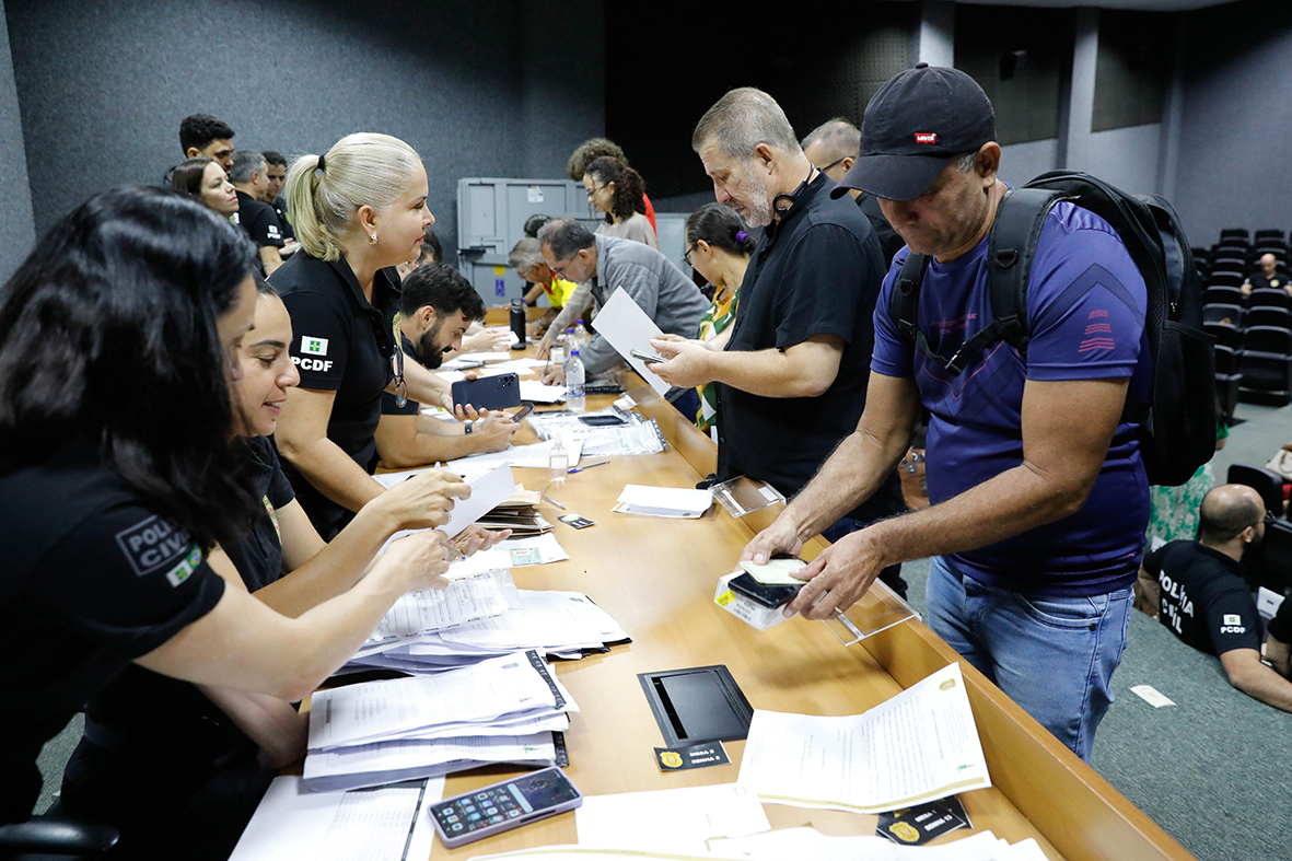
- Depth-wise, the person holding phone at <349, 315> or the black smartphone at <504, 805>: which comes first?
- The black smartphone.
- What is the depth value of the black baseball cap at <919, 130>? A rough figure will do.
- 4 feet.
- Let me check the distance from pixel <297, 655> to the person holding phone at <349, 315>. A rough figure will do.
- 3 feet.
- What's the distance to the document with logo at <870, 752> from the camera position? A rough figure will do.
- 4 feet.
- Distance of the black backpack from the lens? A rough figure will do.
- 4 feet.
- which one is more distant the man wearing black cap at <992, 421> or pixel <297, 655>
- The man wearing black cap at <992, 421>.
